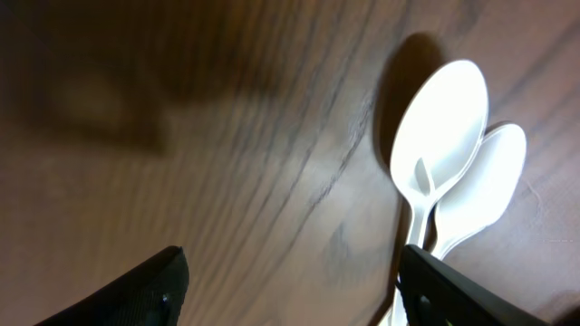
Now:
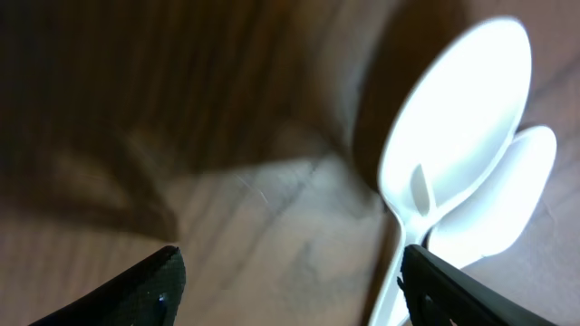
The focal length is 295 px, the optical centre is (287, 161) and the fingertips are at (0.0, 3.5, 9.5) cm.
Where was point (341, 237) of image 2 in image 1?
[366, 217]
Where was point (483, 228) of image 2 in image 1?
[475, 204]
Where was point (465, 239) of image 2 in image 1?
[464, 212]
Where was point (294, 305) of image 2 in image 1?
[332, 280]
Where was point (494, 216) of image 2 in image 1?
[483, 194]
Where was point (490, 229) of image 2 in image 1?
[481, 205]
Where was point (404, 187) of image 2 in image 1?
[410, 175]
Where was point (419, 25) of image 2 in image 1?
[409, 65]
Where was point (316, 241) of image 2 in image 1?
[348, 220]
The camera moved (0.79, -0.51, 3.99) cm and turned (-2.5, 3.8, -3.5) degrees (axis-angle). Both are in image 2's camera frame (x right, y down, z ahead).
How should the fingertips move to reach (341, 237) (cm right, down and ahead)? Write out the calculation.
Same point in image 1: (366, 217)
Lens distortion: small
Corrected for the turn = (366, 217) rotated by (2.5, -3.8, 3.5) degrees = (342, 207)
Shift in y = 207 - 237 = -30 px
Pixels from centre = 207 - 161 = 46 px
Depth = (focal length * move down - pixels from centre * move ahead) / shift = (295 * (-0.51) - 46 * 3.99) / (-30) = (-150.45 - 183.54) / (-30) = -333.99 / (-30) = 11.1 cm
Right of the camera = (x - centre x) * depth / focal length = (341 - 287) * 11.1 / 295 = 2.0 cm
Down from the camera = (y - centre y) * depth / focal length = (237 - 161) * 11.1 / 295 = 2.9 cm
From the fingertips = (right, down, depth) - fingertips = (2.0, 2.9, 11.1) - (0.0, 3.5, 9.5) = (2.0, -0.6, 1.6) cm
Between the fingers? no
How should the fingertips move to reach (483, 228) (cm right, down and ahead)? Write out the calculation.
Same point in image 1: (475, 204)
Lens distortion: small
Corrected for the turn = (475, 204) rotated by (2.5, -3.8, 3.5) degrees = (445, 200)
Shift in x = 445 - 483 = -38 px
Pixels from centre = 445 - 287 = 158 px
Depth = (focal length * move right - pixels from centre * move ahead) / shift = (295 * 0.79 - 158 * 3.99) / (-38) = (233.05 - 630.42) / (-38) = -397.37 / (-38) = 10.5 cm
Right of the camera = (x - centre x) * depth / focal length = (483 - 287) * 10.5 / 295 = 7.0 cm
Down from the camera = (y - centre y) * depth / focal length = (228 - 161) * 10.5 / 295 = 2.4 cm
From the fingertips = (right, down, depth) - fingertips = (7.0, 2.4, 10.5) - (0.0, 3.5, 9.5) = (7.0, -1.1, 1.0) cm
Between the fingers? no
